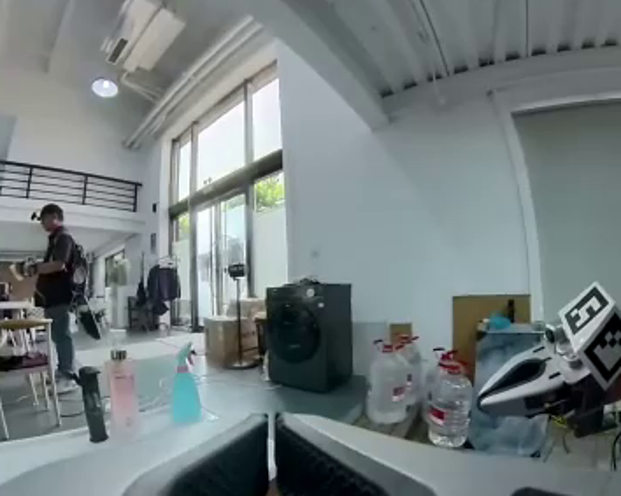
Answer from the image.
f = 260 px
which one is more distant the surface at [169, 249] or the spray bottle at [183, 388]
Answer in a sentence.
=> The surface at [169, 249] is farther.
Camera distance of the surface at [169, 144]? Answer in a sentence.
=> It's about 5.98 m away.
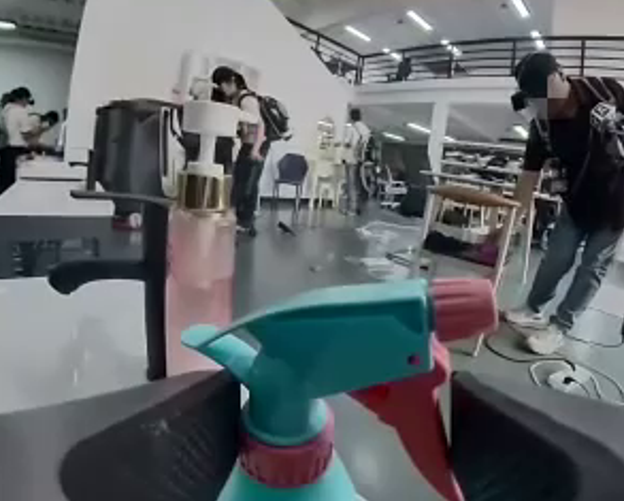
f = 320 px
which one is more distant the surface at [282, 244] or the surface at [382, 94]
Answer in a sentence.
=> The surface at [382, 94] is farther.
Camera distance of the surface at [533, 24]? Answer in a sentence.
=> It's about 5.05 m away.
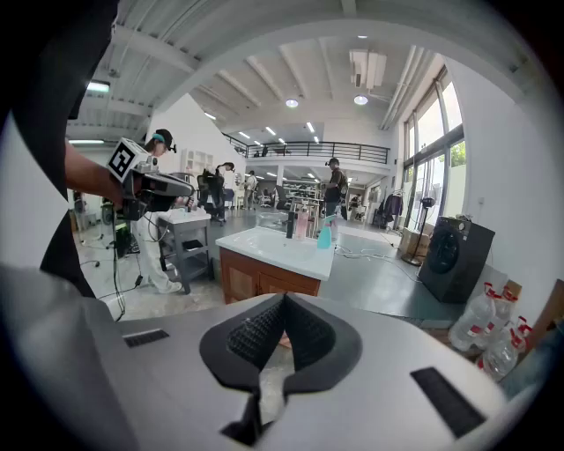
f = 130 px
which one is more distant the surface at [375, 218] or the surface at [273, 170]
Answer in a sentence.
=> The surface at [273, 170] is farther.
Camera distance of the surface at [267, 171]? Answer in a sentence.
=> It's about 7.80 m away.
